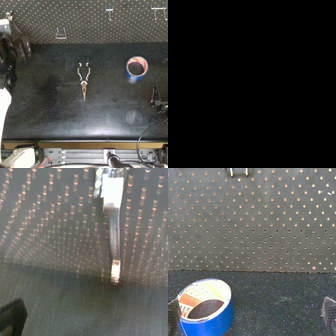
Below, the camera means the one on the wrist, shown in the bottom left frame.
[request] Work out how far the gripper fingertips are from the pegboard at pixel x=33, y=224.
[reply] 166 millimeters
